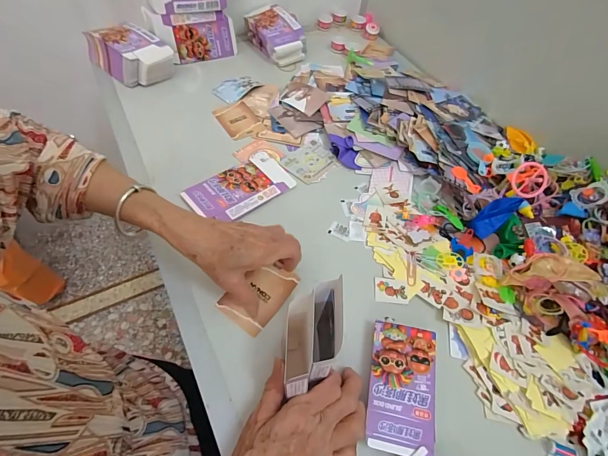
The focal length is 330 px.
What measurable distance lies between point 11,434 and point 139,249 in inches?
40.44

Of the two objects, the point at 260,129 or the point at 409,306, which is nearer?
the point at 409,306

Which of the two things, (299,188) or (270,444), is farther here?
(299,188)

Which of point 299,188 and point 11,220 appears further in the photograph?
point 299,188

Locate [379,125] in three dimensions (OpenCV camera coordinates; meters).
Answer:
(0.129, -0.176, 0.566)

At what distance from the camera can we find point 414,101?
2.012ft

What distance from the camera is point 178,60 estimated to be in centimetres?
65.4

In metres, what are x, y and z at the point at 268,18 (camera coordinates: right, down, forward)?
(-0.074, -0.438, 0.694)

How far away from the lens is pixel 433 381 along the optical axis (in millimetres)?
336

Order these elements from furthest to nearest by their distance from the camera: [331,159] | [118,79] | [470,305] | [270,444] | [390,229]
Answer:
[118,79]
[331,159]
[390,229]
[470,305]
[270,444]

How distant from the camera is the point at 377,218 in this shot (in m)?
0.477

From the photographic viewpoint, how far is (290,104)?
60.0 cm

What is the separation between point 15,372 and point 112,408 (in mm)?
86

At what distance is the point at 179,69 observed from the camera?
0.661 m

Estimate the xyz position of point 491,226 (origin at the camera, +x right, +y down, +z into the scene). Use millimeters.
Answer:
(257, -2, 455)

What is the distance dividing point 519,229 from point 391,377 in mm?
276

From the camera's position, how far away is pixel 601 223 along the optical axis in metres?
0.452

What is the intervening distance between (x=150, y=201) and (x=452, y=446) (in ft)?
1.240

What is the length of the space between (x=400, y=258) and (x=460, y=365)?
0.462ft

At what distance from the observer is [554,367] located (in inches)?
13.98

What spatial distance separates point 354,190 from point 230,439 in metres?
0.354

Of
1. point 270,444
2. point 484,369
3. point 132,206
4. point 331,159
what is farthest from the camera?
point 331,159

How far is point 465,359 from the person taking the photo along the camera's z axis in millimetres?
372
